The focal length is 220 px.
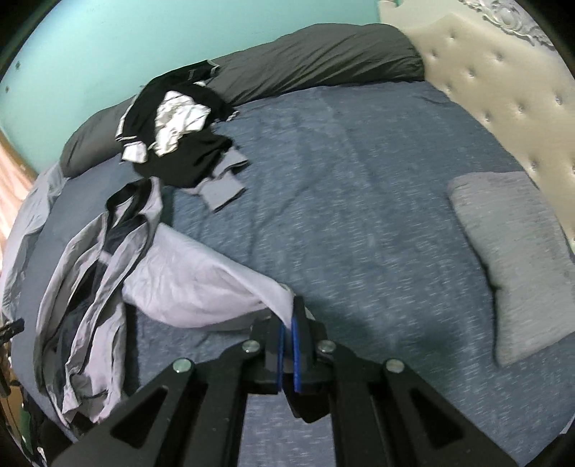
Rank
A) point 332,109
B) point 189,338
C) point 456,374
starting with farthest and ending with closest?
1. point 332,109
2. point 189,338
3. point 456,374

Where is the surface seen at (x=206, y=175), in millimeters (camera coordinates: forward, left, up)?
(444, 177, 158)

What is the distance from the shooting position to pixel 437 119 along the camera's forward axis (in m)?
0.417

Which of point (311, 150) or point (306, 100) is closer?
point (311, 150)

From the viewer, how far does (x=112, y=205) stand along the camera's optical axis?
45.5 centimetres

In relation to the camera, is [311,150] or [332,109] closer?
[311,150]

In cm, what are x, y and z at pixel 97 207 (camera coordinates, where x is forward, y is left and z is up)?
(54.7, 65.1, 14.1)

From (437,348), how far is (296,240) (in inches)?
10.01

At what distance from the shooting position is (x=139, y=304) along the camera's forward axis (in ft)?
0.901

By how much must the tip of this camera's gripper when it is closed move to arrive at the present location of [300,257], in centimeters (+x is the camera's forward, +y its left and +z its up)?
(19.2, -1.8, 2.3)

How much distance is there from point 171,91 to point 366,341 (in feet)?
2.882

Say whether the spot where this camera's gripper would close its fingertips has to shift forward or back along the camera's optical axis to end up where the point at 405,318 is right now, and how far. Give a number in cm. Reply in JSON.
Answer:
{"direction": "forward", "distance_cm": 11.0}

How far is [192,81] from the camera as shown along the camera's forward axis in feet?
1.929

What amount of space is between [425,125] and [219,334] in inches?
25.08

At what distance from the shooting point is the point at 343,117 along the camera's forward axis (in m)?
0.497

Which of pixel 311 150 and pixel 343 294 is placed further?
pixel 311 150

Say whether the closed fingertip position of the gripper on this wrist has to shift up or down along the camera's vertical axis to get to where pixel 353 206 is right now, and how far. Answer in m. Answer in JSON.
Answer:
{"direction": "up", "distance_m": 0.105}

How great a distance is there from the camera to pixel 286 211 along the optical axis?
1.219ft

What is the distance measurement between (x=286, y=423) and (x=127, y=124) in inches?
36.69

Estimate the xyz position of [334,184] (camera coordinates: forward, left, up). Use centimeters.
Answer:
(38.3, -8.6, 11.6)

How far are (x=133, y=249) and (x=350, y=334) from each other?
37.7cm

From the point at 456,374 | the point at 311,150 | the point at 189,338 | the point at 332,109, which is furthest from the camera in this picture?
the point at 332,109

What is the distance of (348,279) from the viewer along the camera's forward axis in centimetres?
28.8

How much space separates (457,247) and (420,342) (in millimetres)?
154

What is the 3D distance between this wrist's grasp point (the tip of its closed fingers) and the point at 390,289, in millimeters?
192

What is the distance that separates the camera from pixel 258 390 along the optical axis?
0.218 ft

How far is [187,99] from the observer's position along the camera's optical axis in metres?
0.567
